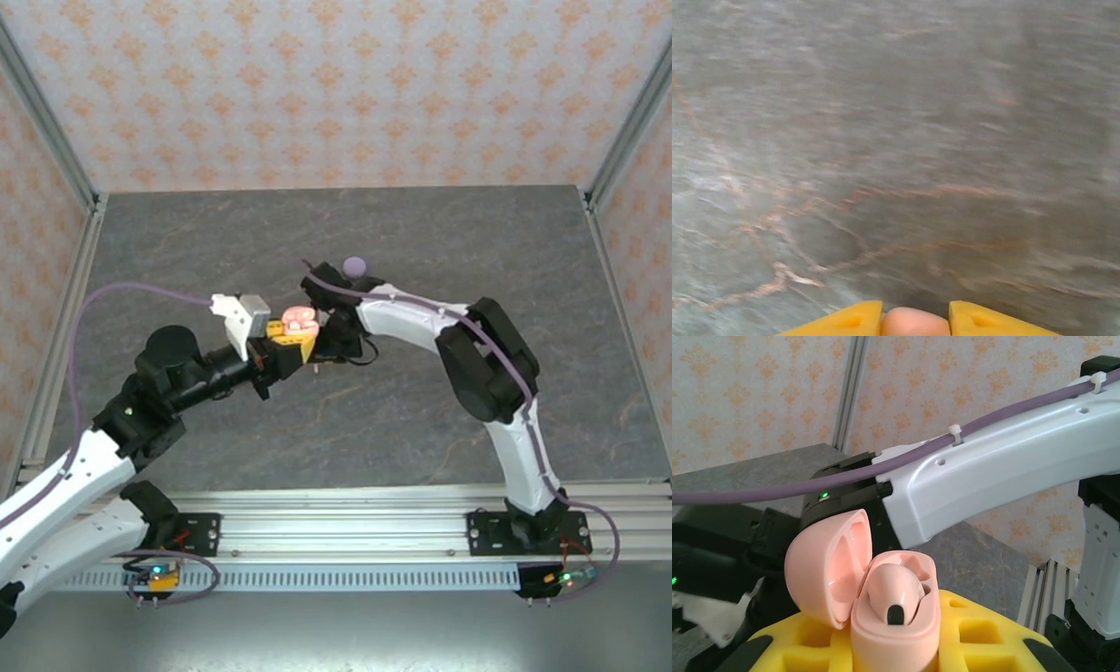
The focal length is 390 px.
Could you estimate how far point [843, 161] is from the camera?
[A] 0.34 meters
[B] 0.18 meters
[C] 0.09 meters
[C]
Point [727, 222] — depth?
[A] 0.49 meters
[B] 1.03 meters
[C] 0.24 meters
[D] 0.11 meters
[D]
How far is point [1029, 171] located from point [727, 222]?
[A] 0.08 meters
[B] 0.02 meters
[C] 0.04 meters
[A]
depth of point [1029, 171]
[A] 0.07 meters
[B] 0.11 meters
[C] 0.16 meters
[A]
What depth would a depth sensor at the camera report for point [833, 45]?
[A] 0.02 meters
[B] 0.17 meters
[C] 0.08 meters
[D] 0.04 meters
[C]
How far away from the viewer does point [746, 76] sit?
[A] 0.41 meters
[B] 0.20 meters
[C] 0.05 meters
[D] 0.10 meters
[D]
